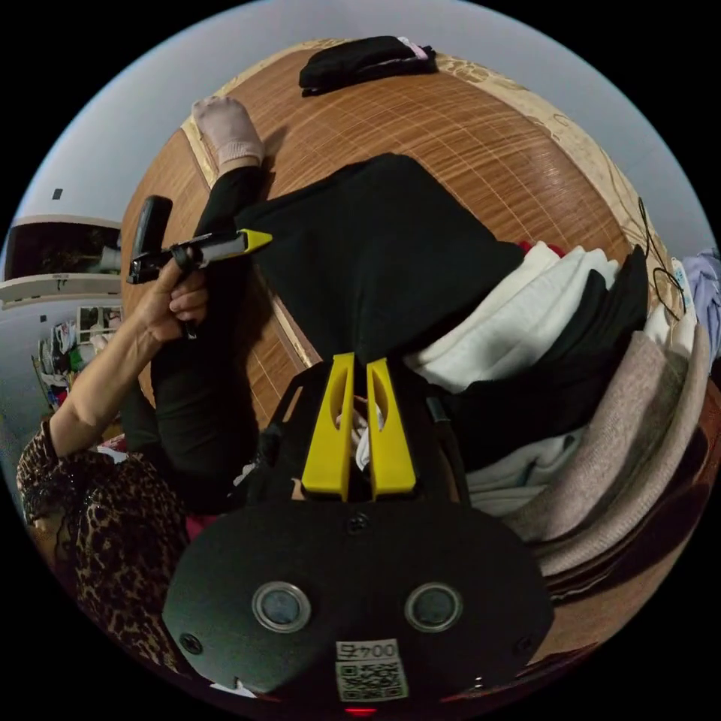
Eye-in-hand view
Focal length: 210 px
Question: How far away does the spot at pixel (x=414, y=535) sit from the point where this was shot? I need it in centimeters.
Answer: around 4.4 centimeters

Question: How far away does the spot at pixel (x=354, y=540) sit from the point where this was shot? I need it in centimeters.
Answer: around 4.4 centimeters

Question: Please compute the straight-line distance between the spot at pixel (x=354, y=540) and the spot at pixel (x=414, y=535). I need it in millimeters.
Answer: around 16 millimeters

